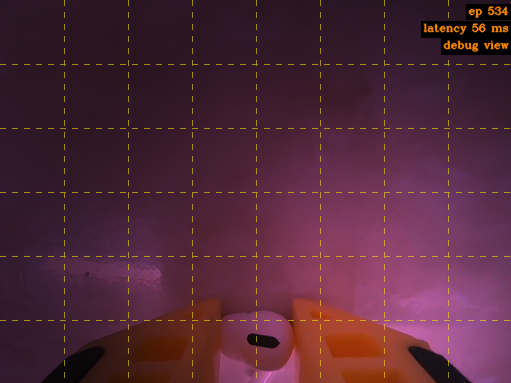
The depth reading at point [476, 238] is 8.7 cm.
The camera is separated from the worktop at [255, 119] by 7.7 cm.
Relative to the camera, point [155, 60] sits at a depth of 7.3 cm.
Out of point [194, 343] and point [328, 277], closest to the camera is point [194, 343].
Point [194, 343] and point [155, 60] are 6.4 cm apart.
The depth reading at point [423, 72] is 7.4 cm.
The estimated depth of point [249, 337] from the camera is 8.5 cm.
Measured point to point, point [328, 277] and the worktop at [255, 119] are 4.9 cm apart.
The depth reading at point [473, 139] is 7.9 cm.
